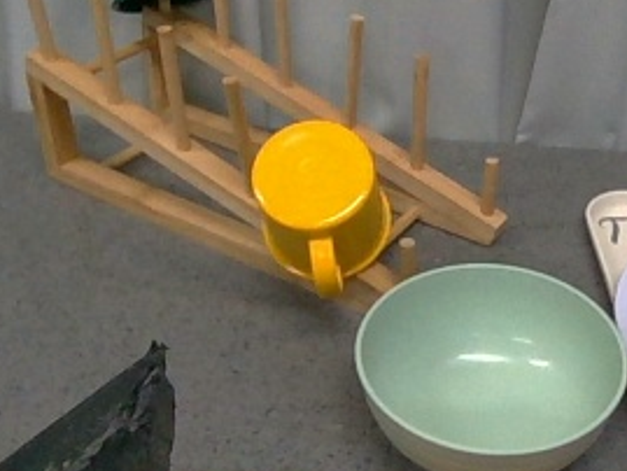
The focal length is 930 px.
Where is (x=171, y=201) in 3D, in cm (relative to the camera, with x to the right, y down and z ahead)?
(-9.3, -2.3, 65.3)

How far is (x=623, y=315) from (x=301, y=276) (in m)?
0.19

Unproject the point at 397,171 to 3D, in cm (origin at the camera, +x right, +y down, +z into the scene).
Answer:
(5.8, -4.4, 63.6)

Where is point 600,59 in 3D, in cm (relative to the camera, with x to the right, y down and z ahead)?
(21.7, -13.4, 68.1)

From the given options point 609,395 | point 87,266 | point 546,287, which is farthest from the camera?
point 87,266

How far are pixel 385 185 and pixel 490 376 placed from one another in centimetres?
19.2

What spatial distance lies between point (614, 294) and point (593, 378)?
105 millimetres

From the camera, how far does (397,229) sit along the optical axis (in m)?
0.62

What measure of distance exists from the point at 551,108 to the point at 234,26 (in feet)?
0.83

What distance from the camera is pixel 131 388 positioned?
9.4 centimetres

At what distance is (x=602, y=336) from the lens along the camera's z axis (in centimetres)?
46.3

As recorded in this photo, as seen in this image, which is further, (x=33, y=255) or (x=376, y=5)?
(x=376, y=5)

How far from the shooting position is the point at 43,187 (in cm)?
70.3

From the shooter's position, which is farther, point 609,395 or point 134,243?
point 134,243

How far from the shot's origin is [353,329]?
22.02 inches

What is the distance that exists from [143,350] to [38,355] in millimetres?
57

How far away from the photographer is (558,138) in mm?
732

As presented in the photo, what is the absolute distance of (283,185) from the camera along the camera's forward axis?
0.50 meters

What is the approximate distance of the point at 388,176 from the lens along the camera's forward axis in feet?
2.10

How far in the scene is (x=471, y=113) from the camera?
2.380 feet

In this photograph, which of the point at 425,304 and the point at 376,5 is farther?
the point at 376,5

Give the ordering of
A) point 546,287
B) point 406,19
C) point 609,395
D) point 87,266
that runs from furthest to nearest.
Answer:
1. point 406,19
2. point 87,266
3. point 546,287
4. point 609,395

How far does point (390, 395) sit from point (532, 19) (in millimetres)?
348
